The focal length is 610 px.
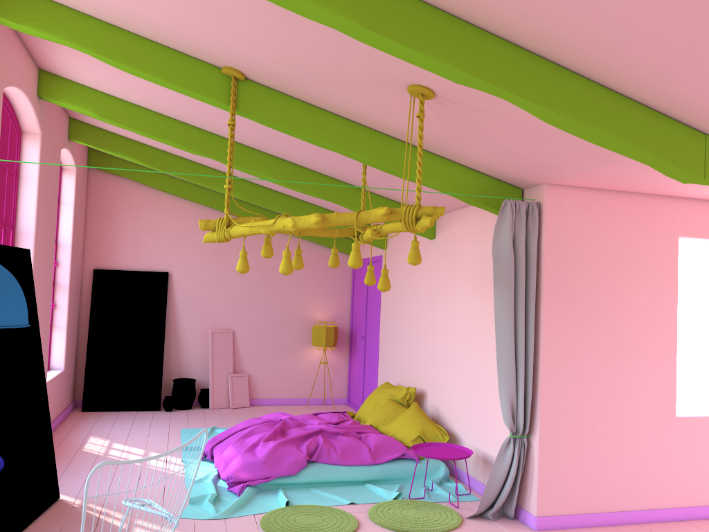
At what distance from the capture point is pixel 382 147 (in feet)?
17.1

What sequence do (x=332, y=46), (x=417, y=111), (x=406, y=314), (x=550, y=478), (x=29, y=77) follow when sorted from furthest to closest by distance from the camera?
1. (x=406, y=314)
2. (x=29, y=77)
3. (x=550, y=478)
4. (x=417, y=111)
5. (x=332, y=46)

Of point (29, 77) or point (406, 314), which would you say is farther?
point (406, 314)

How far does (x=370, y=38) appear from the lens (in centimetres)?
315

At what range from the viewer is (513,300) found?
523 cm

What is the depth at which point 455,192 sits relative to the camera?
5.40 meters

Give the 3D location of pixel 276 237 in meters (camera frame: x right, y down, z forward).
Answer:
(-1.36, -0.62, 10.69)

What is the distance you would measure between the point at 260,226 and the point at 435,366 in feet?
11.7

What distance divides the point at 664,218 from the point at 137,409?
25.6 feet

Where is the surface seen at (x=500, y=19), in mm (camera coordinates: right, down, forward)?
(744, -1292, 3132)

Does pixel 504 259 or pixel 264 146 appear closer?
pixel 504 259

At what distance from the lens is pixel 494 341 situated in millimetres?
5975

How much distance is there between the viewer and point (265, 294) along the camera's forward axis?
34.8 feet

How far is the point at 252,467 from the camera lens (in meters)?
5.94

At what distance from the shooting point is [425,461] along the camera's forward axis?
6.48 meters

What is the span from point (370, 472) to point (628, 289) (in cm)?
306

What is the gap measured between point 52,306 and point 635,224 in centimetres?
755

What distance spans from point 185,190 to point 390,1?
7.65 meters

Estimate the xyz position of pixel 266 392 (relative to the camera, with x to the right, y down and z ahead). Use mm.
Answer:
(-1518, 2050, 10555)

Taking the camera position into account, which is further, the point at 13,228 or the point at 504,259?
the point at 13,228

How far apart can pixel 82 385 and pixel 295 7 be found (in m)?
8.41

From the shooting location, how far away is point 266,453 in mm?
6019

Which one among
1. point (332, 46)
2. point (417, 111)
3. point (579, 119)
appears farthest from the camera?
point (417, 111)
